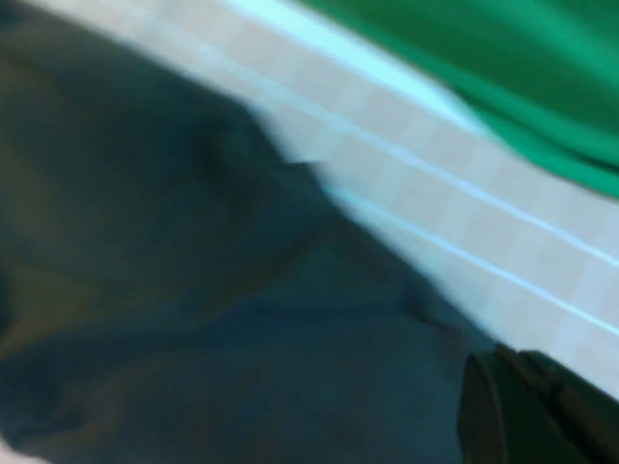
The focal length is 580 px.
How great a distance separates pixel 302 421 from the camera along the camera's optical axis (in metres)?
0.327

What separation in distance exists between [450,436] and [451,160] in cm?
16.6

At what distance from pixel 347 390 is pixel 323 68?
0.202m

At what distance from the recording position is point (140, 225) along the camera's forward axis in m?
0.344

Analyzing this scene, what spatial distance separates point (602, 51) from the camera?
34.1cm

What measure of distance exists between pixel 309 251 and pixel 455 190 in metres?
0.101

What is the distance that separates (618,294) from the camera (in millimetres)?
361

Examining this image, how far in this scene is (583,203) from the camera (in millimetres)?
372

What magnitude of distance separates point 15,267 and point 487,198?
28.5 centimetres

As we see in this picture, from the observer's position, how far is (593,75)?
35.2cm

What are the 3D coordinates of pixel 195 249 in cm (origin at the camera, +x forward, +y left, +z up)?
(34.2, 6.7, -1.0)

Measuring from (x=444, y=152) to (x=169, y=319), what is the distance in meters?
0.198

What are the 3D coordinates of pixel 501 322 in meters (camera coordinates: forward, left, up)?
(0.352, -0.115, -0.054)

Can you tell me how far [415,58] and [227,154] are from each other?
0.135 meters

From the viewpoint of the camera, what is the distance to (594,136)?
1.223 feet

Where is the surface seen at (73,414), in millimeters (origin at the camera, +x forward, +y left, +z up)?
(319, 130, -101)

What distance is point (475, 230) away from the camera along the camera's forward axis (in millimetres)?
364

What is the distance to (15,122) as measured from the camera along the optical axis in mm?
352
